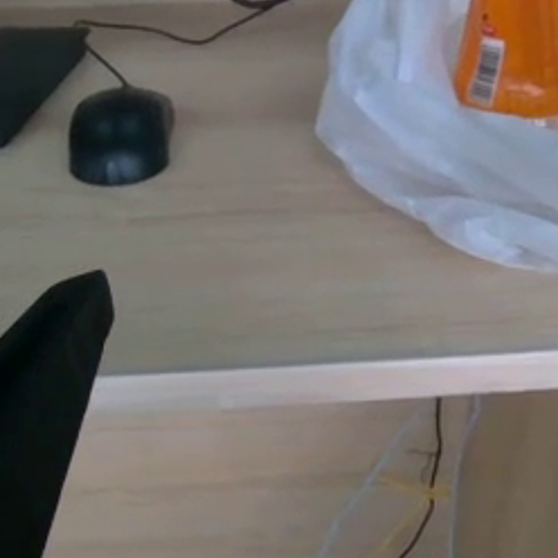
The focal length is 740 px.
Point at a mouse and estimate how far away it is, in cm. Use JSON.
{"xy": [122, 127], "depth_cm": 37.7}
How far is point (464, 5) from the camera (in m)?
0.406
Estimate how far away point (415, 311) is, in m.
0.288
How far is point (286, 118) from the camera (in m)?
0.442
